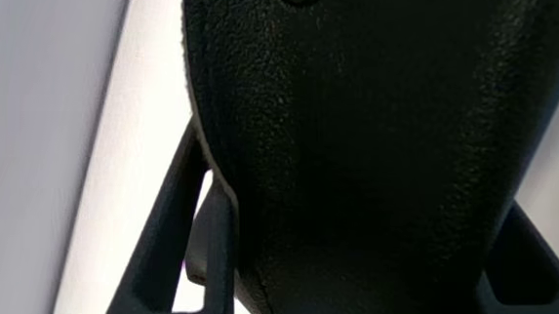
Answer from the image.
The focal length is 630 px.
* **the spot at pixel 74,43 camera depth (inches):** 9.7
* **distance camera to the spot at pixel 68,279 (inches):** 12.3
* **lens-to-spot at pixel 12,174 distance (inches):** 9.8
